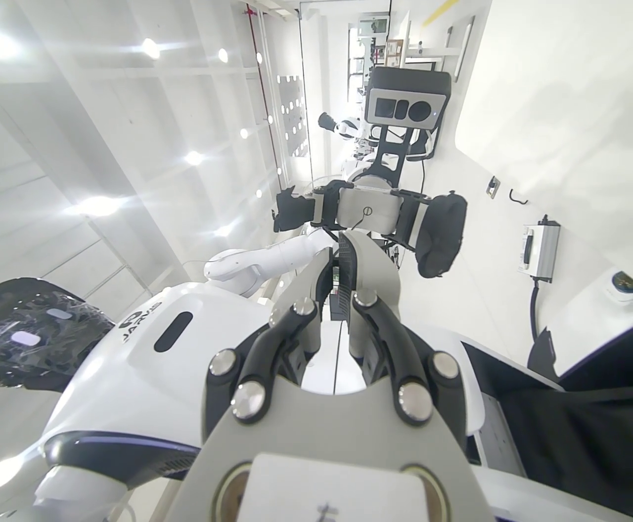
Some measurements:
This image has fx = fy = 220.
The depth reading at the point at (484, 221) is 159 centimeters.
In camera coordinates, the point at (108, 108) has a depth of 371 centimeters.
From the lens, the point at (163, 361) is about 32 centimeters away.
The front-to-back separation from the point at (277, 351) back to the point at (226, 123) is 577 centimeters.
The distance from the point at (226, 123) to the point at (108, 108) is 250 centimeters.
